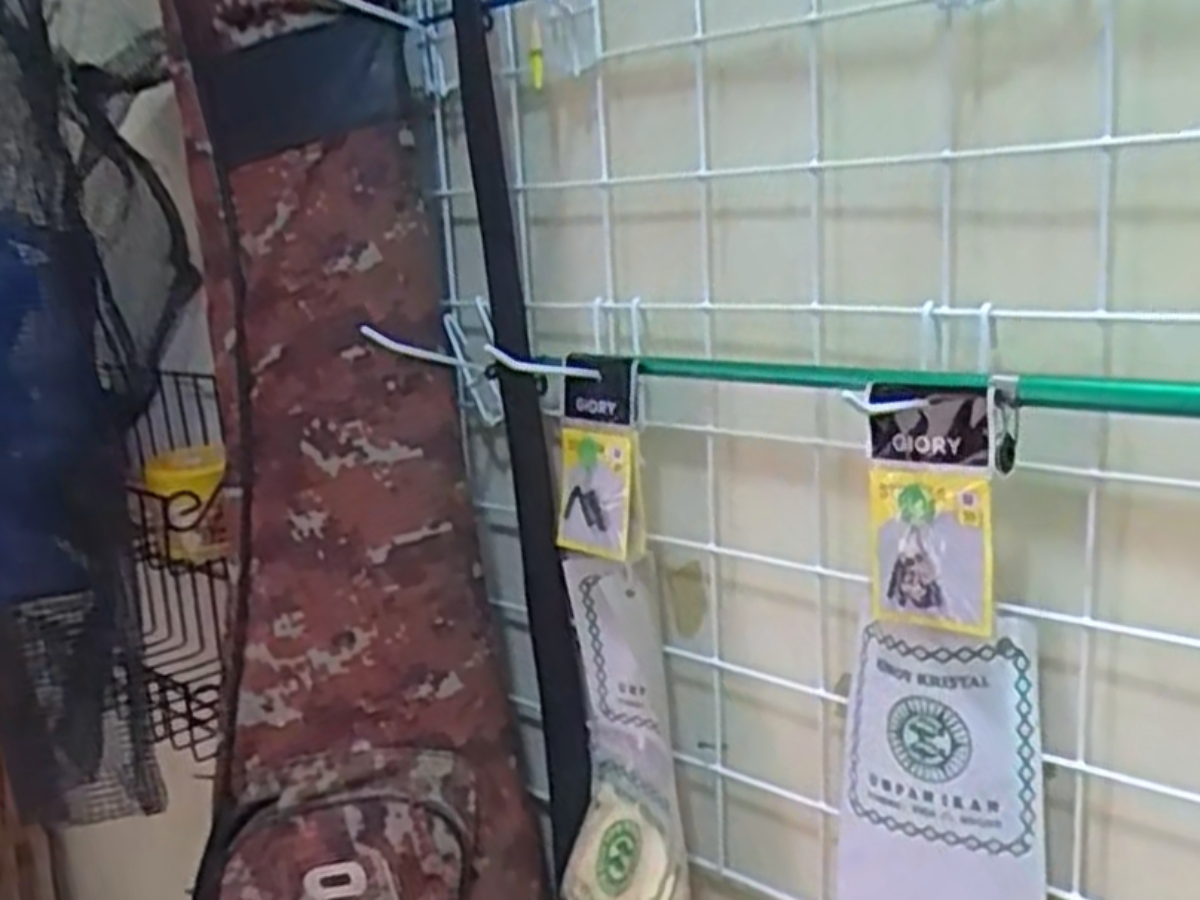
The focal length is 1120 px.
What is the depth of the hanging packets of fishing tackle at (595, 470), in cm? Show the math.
Opposite edges: (602, 355), (602, 558)
Physical size ≈ 10.1 cm
Size in the image = 558 - 355 = 203 px
Depth = focal length × physical size / size in the image = 1120 × 10.1 / 203 = 55.7 cm
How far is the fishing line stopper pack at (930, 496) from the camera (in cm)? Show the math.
Opposite edges: (928, 387), (933, 629)
Physical size ≈ 9.3 cm
Size in the image = √((933 - 928)² + (629 - 387)²) = 242 px
Depth = focal length × physical size / size in the image = 1120 × 9.3 / 242 = 43.0 cm
